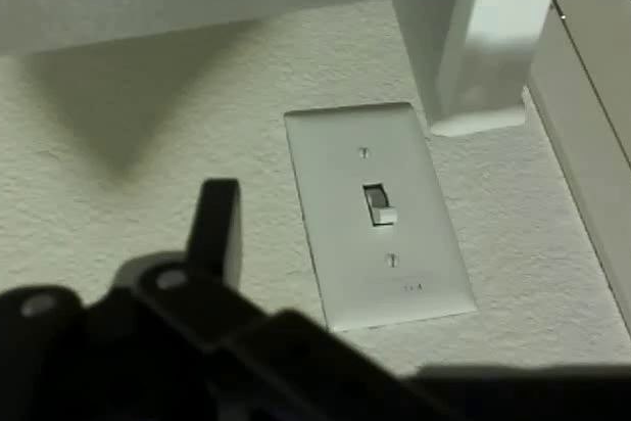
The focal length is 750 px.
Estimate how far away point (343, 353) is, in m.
0.091
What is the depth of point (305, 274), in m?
0.362
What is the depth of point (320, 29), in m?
0.441
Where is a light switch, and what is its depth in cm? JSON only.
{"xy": [381, 237], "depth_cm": 37.3}
